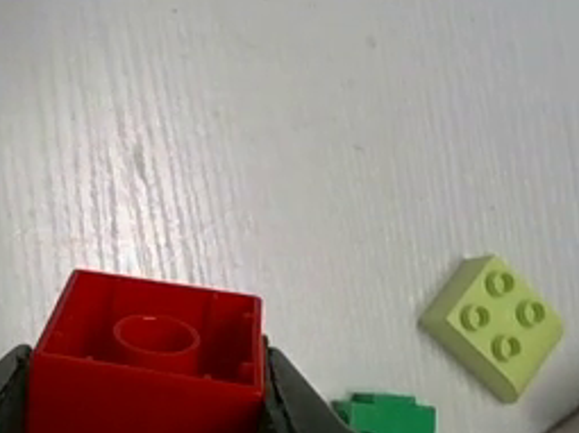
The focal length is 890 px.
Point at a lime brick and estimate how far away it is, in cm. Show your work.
Location: (489, 318)
Edges: (448, 281), (539, 366)
Size in pixels = √((539 - 448)² + (366 - 281)²) = 125 px
True size ≈ 4.4 cm
Distance = focal length × true size / size in pixels = 890 × 4.4 / 125 = 31.3 cm
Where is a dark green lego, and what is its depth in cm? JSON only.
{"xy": [398, 425], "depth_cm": 30.4}
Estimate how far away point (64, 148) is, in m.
0.30
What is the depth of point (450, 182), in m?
0.34
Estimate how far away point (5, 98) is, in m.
0.30
